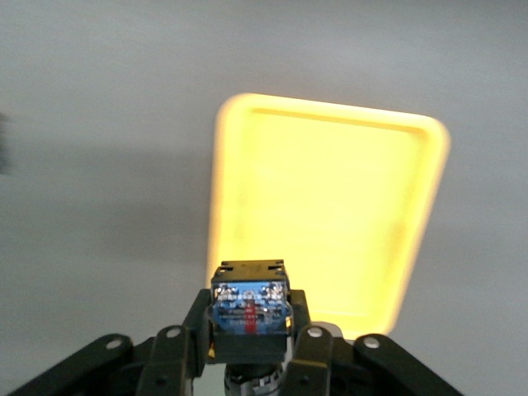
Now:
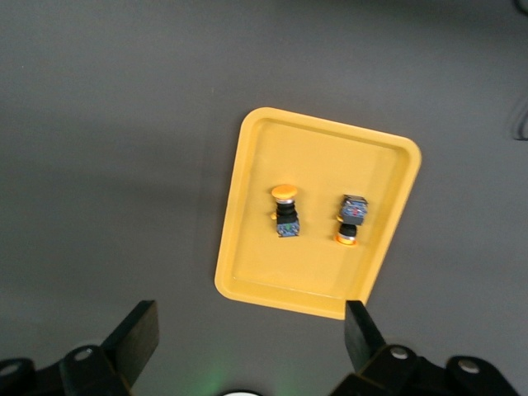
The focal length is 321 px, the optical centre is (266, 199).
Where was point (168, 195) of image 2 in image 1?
[145, 215]
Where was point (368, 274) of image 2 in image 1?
[394, 287]
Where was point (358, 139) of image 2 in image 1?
[368, 125]
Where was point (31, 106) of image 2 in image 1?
out of view
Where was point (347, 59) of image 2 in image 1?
[346, 27]
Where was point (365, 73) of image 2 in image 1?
[370, 41]
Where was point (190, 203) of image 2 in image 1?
[173, 222]
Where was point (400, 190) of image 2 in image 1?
[426, 183]
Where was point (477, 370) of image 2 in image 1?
on the gripper
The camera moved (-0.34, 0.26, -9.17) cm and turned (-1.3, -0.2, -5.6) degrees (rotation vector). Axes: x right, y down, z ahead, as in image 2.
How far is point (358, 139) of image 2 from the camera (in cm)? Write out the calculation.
Same point in image 1: (368, 125)
Lens distortion: small
Without the rotation = (368, 125) rotated by (1.3, 0.2, 5.6) degrees = (377, 128)
Parallax in x = 377 − 358 = 19 px
Pixels from centre = 377 − 266 = 111 px
Depth = (focal length × move right − pixels from centre × move ahead) ÷ parallax = (321 × (-0.34) − 111 × (-9.17)) ÷ 19 = (-109.14 − (-1017.87)) ÷ 19 = 908.73 ÷ 19 = 47.8 cm
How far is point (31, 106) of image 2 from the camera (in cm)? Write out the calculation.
Same point in image 1: out of view, so can't triangulate
Estimated depth ≈ 48.4 cm
